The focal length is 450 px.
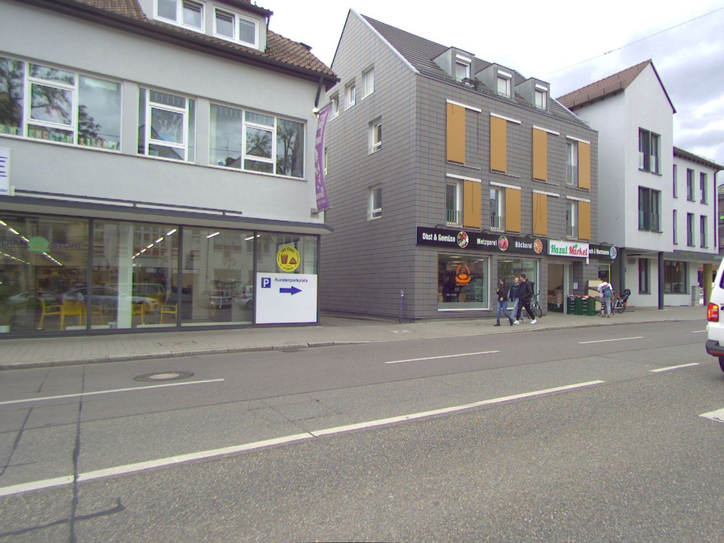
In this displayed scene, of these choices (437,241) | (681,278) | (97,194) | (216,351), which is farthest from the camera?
(681,278)

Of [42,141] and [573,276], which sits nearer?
[42,141]

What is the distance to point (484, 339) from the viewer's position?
450 inches

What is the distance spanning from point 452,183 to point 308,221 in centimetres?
744

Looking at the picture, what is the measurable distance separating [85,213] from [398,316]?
10510mm

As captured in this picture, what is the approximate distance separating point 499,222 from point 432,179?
13.6 feet

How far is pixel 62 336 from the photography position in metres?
10.6

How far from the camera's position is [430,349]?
9520 mm

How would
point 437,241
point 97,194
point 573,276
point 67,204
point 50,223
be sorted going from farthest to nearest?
1. point 573,276
2. point 437,241
3. point 50,223
4. point 97,194
5. point 67,204

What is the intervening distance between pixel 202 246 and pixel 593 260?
1865 centimetres

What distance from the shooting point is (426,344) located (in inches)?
411

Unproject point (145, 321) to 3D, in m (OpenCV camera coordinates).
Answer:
(-6.08, 1.35, 12.39)

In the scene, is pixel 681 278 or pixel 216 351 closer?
pixel 216 351

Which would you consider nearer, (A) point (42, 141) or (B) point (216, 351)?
(B) point (216, 351)

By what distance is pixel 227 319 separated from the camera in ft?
44.4

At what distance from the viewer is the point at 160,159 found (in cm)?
1221

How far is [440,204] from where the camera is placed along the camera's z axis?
17.4 m

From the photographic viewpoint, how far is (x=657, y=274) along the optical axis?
2692 centimetres

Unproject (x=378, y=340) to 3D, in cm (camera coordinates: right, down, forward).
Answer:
(41, 169, 1134)

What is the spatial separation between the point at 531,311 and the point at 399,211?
20.4ft

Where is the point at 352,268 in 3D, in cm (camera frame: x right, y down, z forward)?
(-44, -15, 2028)

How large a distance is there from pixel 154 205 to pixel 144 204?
0.23m

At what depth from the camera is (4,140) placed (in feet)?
34.1
